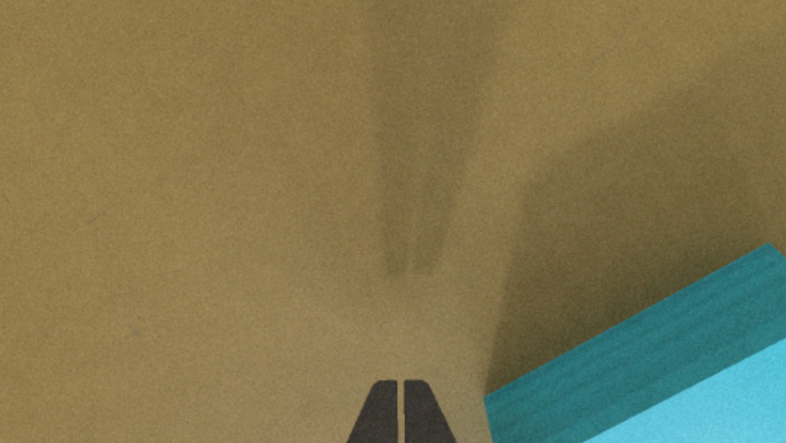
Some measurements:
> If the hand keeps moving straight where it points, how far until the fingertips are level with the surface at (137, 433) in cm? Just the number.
0.6
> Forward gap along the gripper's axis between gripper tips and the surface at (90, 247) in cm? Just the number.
0.7
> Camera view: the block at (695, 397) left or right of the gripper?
right
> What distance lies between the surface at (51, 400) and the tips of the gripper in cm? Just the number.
6.1
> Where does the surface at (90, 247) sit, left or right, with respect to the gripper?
left
